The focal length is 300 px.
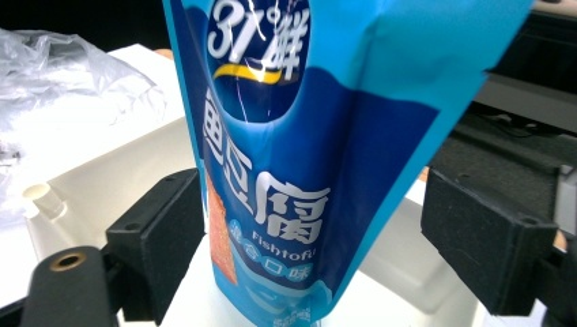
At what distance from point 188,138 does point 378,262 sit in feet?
0.757

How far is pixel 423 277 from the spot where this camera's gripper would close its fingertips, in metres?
0.204

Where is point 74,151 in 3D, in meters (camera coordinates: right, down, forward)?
(-0.267, -0.016, 0.367)

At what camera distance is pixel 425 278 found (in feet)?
0.846

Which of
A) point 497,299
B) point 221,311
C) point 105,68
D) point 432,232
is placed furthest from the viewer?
point 105,68

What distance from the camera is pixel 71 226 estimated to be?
241mm

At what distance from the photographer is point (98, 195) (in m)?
0.264

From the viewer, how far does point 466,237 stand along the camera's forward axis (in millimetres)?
78

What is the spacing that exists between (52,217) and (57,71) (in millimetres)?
339

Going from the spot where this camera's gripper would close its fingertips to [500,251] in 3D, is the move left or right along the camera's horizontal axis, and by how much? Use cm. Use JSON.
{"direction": "right", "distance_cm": 4.0}

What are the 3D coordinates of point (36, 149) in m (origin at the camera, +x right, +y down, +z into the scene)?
(-0.312, -0.019, 0.364)

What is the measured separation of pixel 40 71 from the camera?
17.19 inches

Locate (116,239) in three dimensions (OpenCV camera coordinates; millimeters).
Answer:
(-37, 16, 64)

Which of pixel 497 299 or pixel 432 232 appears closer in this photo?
pixel 497 299

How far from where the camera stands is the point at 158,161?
11.88 inches

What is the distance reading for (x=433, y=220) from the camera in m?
0.091

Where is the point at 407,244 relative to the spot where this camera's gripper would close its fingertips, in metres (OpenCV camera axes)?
(0.095, 0.061, 0.142)

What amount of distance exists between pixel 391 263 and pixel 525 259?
0.222 meters

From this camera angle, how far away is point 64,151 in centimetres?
36.5

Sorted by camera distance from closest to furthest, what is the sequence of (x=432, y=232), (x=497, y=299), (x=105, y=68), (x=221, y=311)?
1. (x=497, y=299)
2. (x=432, y=232)
3. (x=221, y=311)
4. (x=105, y=68)

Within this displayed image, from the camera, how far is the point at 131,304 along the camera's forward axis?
0.068 meters

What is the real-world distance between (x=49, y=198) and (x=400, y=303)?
0.971ft

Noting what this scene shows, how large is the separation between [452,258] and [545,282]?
0.074 feet

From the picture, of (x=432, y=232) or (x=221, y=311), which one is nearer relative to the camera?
(x=432, y=232)

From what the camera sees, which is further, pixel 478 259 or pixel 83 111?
pixel 83 111

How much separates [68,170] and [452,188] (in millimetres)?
269

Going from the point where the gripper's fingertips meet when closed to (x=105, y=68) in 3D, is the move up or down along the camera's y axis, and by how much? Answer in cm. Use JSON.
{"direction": "up", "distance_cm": 13.4}
